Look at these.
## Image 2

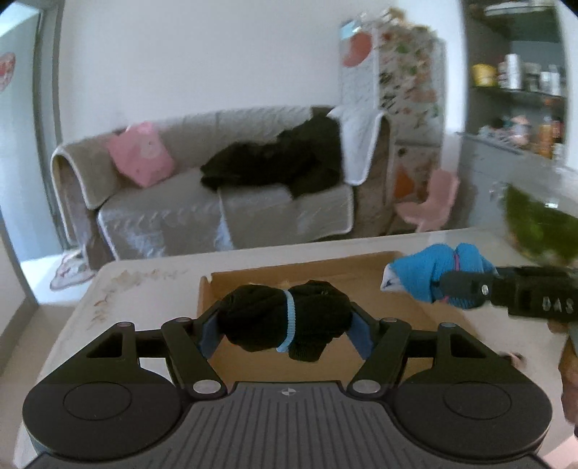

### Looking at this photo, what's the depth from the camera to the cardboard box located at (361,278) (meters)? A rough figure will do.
About 0.44 m

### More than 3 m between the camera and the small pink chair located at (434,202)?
No

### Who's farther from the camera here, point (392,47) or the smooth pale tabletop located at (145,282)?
Point (392,47)

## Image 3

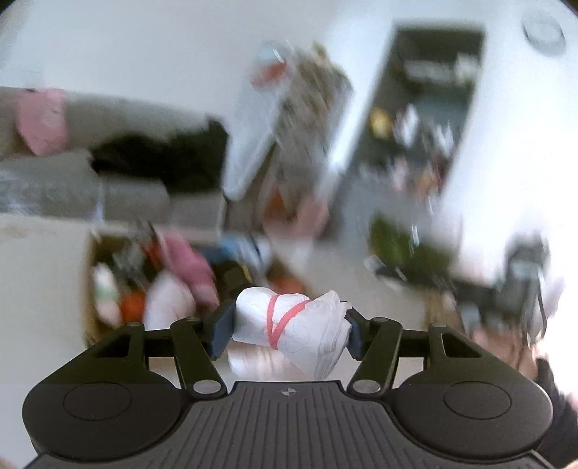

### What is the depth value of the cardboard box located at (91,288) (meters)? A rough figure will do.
About 0.23 m

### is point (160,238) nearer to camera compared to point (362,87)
Yes

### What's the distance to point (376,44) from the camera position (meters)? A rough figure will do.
About 1.38 m

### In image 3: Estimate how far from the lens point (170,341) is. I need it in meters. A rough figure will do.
About 0.09 m

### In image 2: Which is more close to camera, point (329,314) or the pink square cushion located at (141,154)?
Point (329,314)

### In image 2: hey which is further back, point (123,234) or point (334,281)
Point (123,234)

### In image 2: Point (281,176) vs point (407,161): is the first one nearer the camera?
Yes

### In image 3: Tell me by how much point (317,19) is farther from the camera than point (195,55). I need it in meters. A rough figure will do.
About 0.24 m

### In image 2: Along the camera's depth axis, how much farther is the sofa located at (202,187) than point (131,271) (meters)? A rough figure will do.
About 0.69 m

